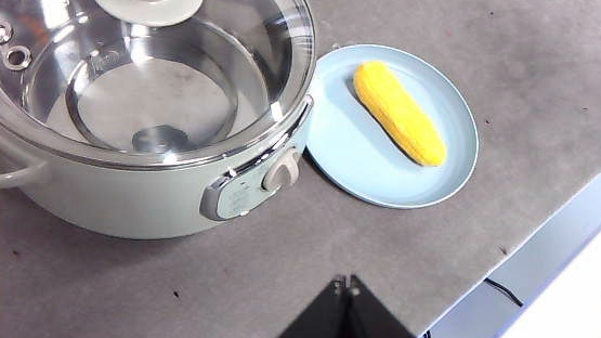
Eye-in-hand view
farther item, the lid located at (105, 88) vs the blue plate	the blue plate
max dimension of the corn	13.2 cm
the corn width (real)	4.3 cm
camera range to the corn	50.8 cm
